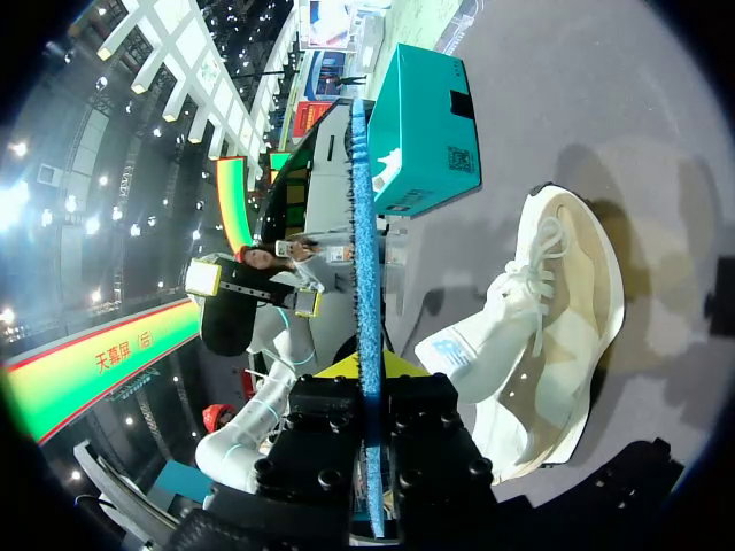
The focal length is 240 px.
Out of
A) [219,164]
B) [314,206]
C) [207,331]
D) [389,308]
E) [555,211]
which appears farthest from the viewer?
[219,164]

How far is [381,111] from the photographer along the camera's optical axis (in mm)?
589

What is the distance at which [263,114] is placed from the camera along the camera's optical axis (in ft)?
20.106

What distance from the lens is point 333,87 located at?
19.255ft

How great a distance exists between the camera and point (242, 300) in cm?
24.0

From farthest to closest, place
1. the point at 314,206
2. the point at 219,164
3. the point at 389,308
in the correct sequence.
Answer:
the point at 219,164 > the point at 314,206 > the point at 389,308

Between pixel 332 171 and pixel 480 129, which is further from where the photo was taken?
pixel 332 171

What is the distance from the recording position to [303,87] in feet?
19.554

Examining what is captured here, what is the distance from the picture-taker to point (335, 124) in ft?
8.397

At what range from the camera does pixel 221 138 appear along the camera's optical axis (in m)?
5.384

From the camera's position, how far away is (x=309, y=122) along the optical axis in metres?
6.008

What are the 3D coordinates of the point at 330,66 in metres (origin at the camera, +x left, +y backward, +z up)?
(1.329, -5.683, 6.219)

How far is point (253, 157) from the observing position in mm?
6193

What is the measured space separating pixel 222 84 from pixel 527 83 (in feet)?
27.101

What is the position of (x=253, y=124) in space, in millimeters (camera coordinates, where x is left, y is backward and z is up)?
(3749, -6077, 4394)

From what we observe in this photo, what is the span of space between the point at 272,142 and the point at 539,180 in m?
7.714

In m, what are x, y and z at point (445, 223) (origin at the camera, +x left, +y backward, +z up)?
(-0.152, -0.491, 0.086)

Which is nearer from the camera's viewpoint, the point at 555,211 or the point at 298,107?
the point at 555,211

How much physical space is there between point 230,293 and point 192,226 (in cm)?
668.4

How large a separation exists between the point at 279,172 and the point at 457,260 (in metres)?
2.598

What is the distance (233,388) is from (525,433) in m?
7.215

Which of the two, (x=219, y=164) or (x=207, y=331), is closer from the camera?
(x=207, y=331)

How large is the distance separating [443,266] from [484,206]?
0.577ft
